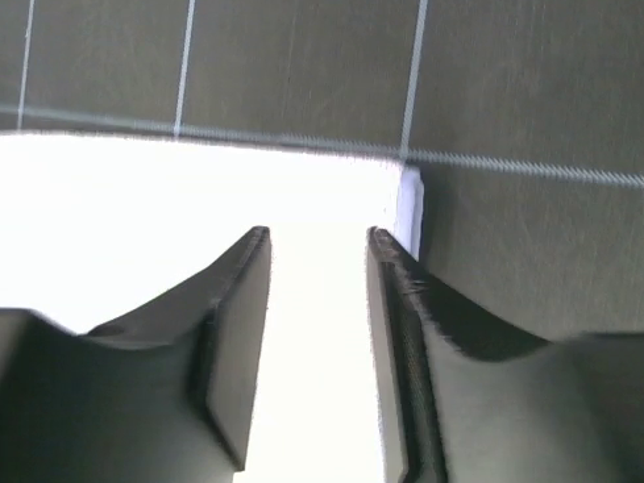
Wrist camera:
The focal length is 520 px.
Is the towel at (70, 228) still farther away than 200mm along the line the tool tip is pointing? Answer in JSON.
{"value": false}
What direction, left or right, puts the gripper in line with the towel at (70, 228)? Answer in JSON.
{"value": "left"}
